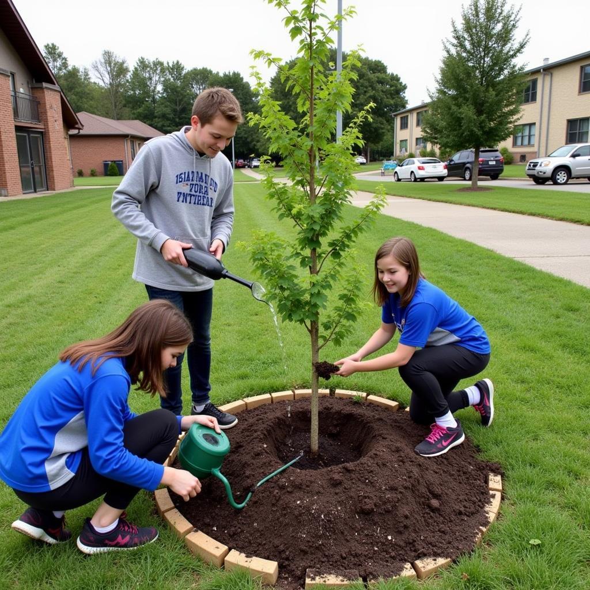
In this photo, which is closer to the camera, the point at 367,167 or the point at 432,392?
the point at 432,392

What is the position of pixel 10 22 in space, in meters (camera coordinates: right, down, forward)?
(-11.16, -10.69, 20.44)

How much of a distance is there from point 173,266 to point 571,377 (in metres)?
3.15

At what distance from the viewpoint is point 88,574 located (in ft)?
7.38

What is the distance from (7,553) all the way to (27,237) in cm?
1001

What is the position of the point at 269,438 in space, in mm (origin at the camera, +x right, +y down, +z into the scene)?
(-162, 906, 3303)

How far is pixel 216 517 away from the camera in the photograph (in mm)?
2672

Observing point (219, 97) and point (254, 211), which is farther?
point (254, 211)

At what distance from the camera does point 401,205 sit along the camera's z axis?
54.1 ft

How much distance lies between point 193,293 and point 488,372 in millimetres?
2532

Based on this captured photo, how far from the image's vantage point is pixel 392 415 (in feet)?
11.8

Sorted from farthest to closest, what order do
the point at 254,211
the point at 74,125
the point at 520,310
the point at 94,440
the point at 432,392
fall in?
the point at 74,125, the point at 254,211, the point at 520,310, the point at 432,392, the point at 94,440

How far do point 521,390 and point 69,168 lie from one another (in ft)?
93.1

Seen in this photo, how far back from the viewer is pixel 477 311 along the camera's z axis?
5.69m

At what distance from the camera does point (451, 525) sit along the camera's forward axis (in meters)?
2.57

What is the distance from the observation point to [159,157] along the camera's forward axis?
287 cm

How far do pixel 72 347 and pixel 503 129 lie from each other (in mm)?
20791

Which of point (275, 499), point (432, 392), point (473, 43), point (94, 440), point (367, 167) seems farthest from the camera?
point (367, 167)

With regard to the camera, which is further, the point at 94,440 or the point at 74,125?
the point at 74,125

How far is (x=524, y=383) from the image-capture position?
13.4ft

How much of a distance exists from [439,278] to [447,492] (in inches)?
181

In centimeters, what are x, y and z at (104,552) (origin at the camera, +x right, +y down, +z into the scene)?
(-87, 118, 238)

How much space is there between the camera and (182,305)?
10.5ft
